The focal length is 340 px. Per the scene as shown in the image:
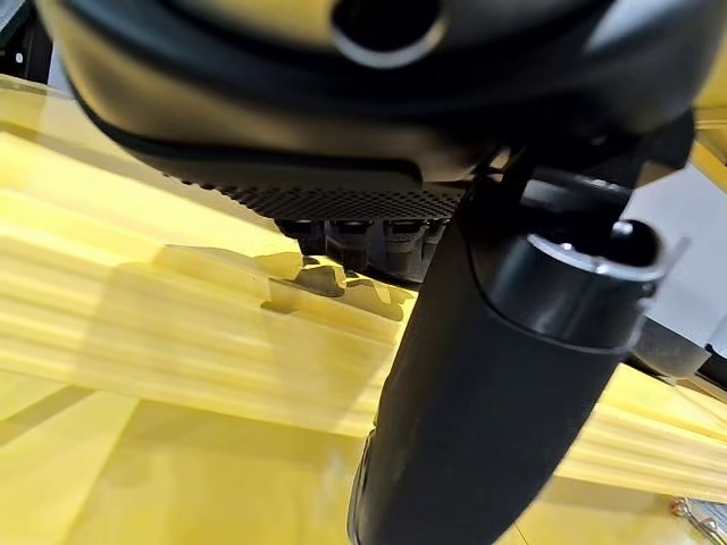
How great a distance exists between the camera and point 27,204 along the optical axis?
10.0 cm

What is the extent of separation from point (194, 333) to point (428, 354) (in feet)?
0.242

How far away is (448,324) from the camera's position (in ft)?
0.220

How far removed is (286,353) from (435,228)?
62 mm

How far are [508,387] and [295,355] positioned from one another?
7.0 centimetres

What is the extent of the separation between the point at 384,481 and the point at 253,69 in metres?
0.085

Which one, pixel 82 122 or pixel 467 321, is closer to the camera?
pixel 467 321

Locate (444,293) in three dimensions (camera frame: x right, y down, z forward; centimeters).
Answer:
(1.3, 0.2, 6.8)

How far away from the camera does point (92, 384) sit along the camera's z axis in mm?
108

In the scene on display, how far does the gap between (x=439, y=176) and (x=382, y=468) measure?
6.7 cm

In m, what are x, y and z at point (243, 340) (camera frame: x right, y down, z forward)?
(-0.043, 0.017, 0.107)

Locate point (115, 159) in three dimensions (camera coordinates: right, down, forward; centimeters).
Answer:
(-18.2, -8.6, 23.7)

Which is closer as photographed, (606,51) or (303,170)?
(606,51)

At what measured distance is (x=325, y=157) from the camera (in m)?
0.061

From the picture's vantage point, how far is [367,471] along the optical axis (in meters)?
0.089

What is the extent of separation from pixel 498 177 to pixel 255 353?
8.7cm

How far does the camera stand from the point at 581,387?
60mm

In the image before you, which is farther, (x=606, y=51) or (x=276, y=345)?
(x=276, y=345)

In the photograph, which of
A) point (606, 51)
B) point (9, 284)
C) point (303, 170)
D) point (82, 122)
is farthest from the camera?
point (82, 122)

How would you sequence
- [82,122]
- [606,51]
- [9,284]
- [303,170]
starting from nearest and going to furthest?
[606,51] < [303,170] < [9,284] < [82,122]

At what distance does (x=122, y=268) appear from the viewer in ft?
0.314

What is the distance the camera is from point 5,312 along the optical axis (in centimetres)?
9.2

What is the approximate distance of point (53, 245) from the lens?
9.4 cm
